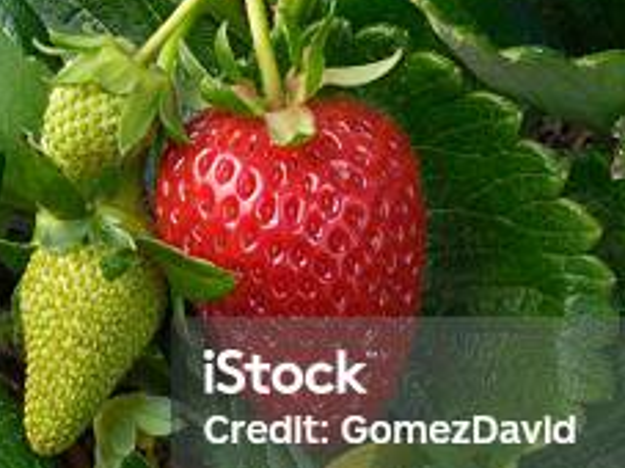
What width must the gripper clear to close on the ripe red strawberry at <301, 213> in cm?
3.4 centimetres
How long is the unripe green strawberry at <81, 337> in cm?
2.7 centimetres
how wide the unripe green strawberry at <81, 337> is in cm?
1.6 centimetres
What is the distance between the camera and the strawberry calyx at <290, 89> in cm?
42.7 centimetres
